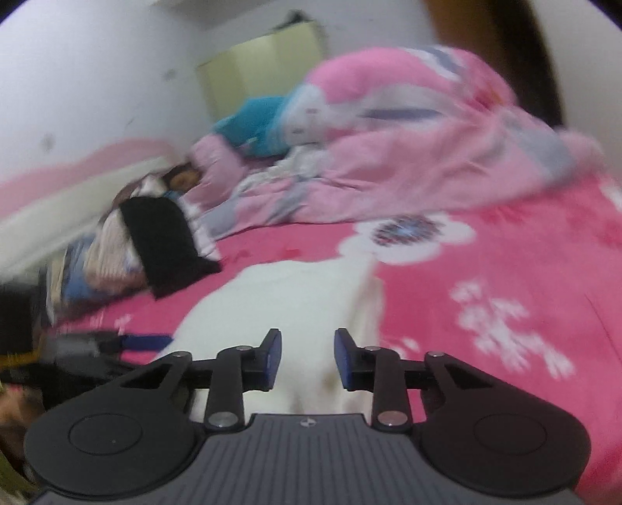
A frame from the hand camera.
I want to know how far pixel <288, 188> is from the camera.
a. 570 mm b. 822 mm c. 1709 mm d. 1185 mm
b.
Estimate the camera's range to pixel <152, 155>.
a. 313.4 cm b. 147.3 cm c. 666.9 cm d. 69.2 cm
b.
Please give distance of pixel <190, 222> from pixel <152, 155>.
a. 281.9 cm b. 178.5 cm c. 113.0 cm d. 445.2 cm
c.
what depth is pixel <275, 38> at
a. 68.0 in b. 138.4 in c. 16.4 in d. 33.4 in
a.
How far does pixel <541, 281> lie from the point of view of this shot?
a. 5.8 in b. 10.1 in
b.
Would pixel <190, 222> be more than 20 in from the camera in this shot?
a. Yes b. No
a.
